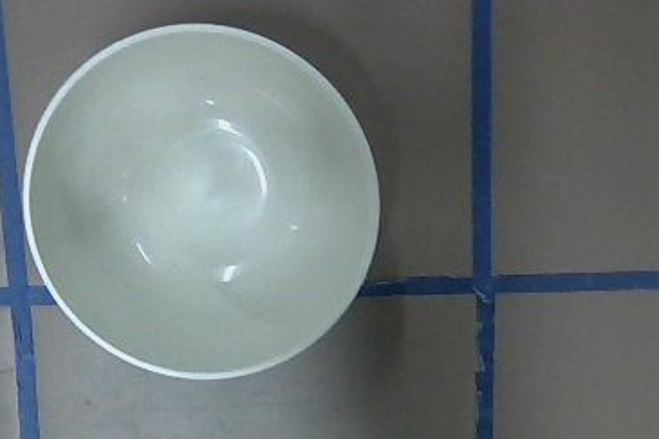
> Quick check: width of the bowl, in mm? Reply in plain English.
The real width of the bowl is roughly 157 mm.
